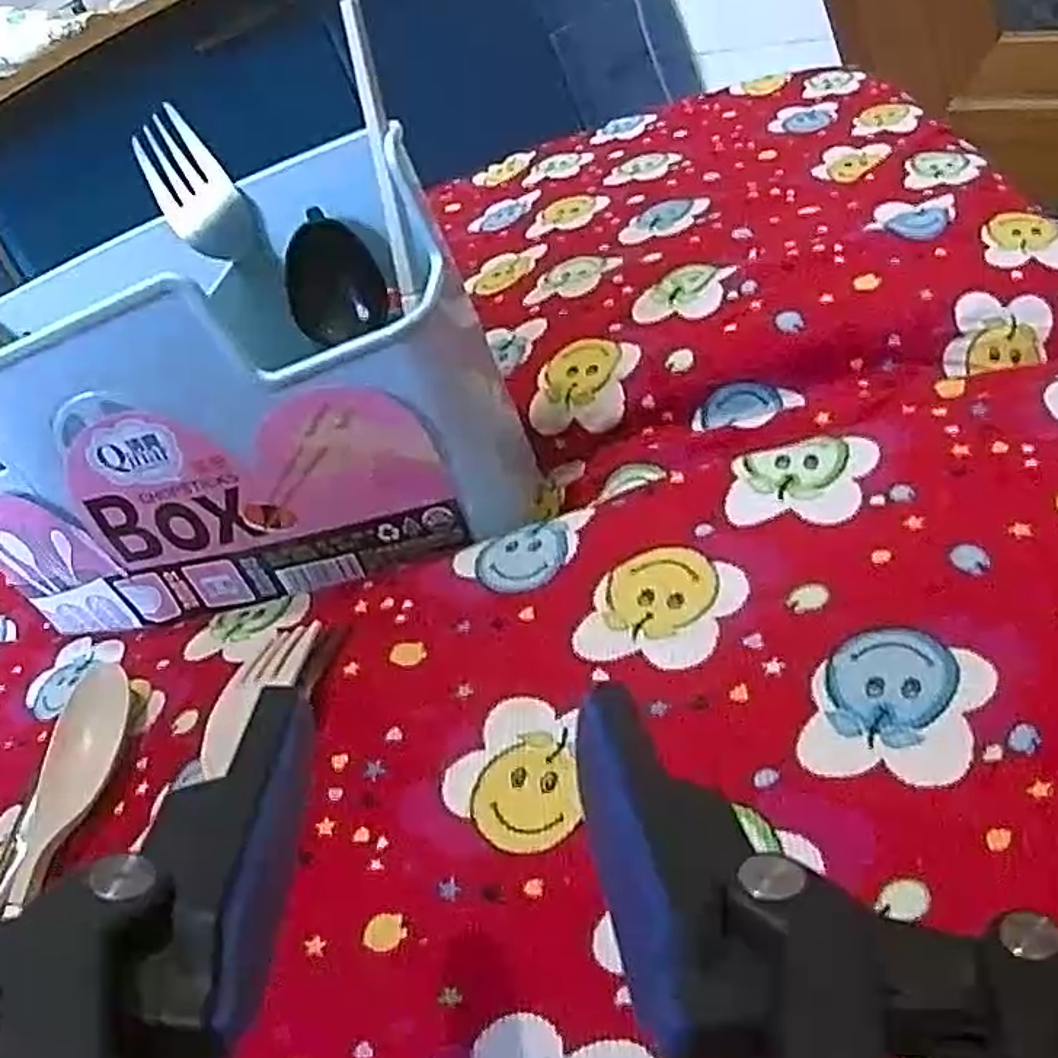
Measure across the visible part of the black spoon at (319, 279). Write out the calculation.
True size: about 2.9 cm
Edge pixels: (286, 297), (371, 254)
Size in pixels = sqrt((371 - 286)^2 + (297 - 254)^2) = 95 px
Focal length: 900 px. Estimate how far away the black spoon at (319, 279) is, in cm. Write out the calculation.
Distance from the camera = focal length * true size / size in pixels = 900 * 2.9 / 95 = 27.5 cm
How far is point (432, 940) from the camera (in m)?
0.15
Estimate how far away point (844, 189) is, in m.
0.32
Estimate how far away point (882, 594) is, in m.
0.17
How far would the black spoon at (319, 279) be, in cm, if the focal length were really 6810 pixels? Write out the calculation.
Distance from the camera = focal length * true size / size in pixels = 6810 * 2.9 / 95 = 207.9 cm
